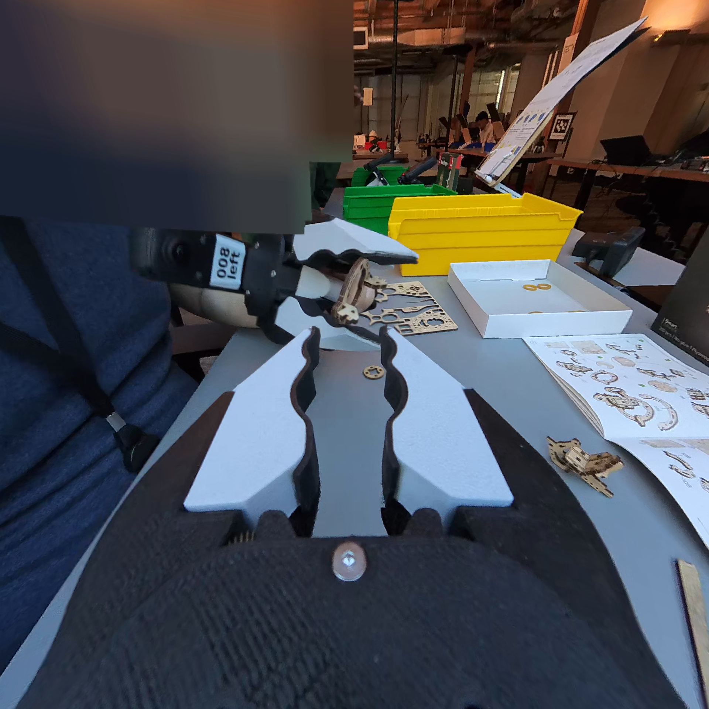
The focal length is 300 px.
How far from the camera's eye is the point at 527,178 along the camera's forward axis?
156.31 inches

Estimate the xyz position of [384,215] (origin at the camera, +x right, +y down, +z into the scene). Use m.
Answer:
(0.079, -0.360, 0.773)

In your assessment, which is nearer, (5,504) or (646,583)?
(646,583)

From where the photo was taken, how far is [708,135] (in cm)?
213.9

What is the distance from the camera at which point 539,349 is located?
346mm

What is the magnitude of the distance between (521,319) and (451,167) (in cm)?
91.6

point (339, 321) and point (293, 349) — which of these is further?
point (339, 321)

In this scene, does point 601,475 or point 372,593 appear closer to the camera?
point 372,593

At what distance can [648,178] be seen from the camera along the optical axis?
5.824 ft

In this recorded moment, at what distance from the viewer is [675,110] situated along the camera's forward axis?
4.668m

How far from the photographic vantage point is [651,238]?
7.245 feet

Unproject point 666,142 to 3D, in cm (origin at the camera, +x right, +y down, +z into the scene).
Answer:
(502.7, -341.0, 479.0)

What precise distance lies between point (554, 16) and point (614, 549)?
784.8 cm

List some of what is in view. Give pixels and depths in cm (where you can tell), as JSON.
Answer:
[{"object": "white box tray", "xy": [537, 307]}, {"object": "cut-out wooden sheet", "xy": [417, 311], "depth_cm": 43.7}, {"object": "small wooden assembly", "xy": [583, 463], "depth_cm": 21.2}, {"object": "grey table", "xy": [479, 383]}, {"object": "yellow bin", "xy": [479, 233], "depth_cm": 49.2}, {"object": "instruction booklet", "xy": [632, 391], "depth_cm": 27.4}]

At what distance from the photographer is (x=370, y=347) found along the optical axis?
0.167m

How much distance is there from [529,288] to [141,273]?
0.513 meters

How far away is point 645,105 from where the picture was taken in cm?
484.8

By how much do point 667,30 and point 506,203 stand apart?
7.512 meters
